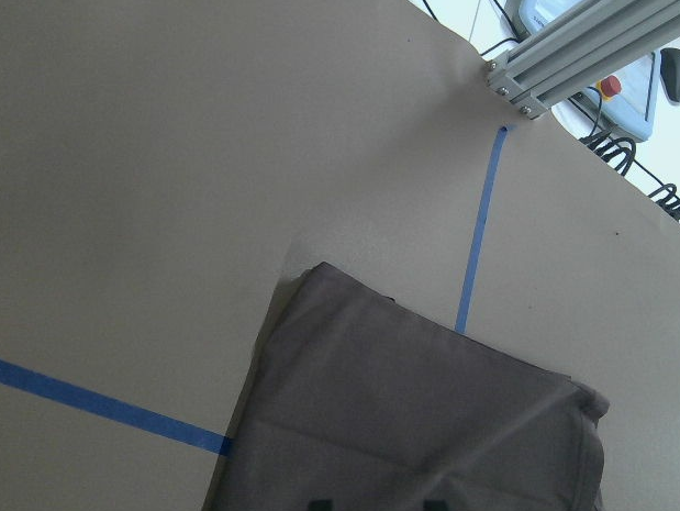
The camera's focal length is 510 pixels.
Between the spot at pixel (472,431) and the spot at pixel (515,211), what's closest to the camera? The spot at pixel (472,431)
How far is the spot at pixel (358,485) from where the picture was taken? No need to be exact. 33 cm
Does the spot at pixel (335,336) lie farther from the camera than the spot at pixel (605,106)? No
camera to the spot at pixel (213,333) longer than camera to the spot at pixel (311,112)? No
